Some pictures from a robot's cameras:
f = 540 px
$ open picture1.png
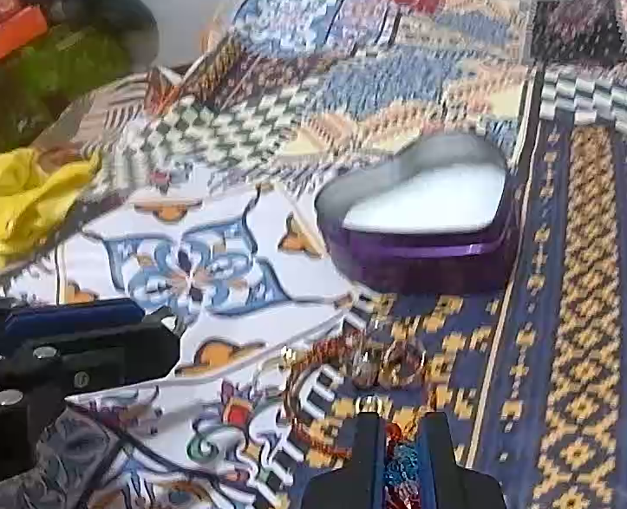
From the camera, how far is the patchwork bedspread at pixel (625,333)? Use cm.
18.0 cm
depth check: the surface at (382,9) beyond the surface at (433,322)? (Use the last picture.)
yes
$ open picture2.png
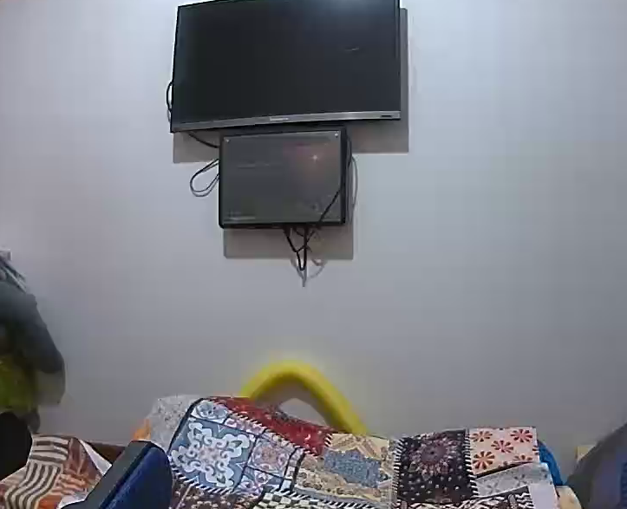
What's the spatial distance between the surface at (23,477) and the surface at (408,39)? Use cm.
163.0 cm
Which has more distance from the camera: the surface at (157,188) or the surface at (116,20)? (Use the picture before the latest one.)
the surface at (116,20)
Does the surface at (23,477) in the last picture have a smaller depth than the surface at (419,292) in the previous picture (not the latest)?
no
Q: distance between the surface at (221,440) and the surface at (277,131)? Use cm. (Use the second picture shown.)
99.5 cm
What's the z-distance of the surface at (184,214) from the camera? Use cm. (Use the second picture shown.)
173.4 cm
